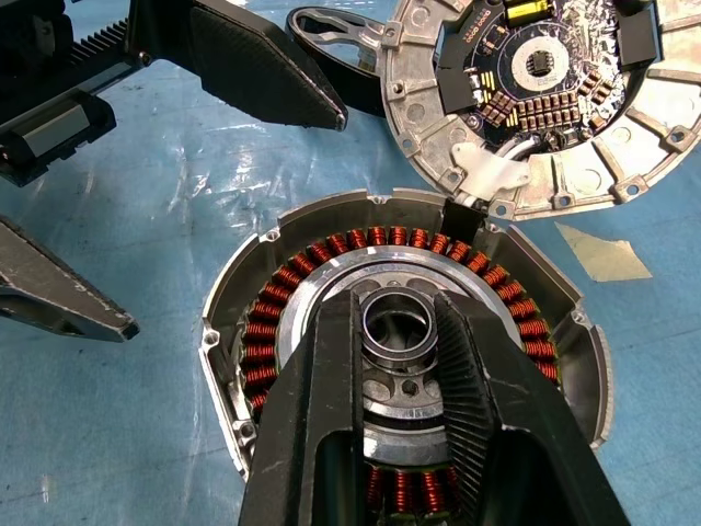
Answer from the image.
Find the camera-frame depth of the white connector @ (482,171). around 123 millimeters
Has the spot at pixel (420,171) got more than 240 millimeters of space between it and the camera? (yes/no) no
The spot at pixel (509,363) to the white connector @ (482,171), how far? around 69 millimeters
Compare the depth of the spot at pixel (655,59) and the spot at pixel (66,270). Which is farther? the spot at pixel (655,59)
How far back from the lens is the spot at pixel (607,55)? around 118 millimeters
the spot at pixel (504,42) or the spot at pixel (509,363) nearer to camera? the spot at pixel (509,363)
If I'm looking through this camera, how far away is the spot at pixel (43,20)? around 110 millimeters
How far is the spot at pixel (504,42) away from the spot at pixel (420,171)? around 45 millimeters
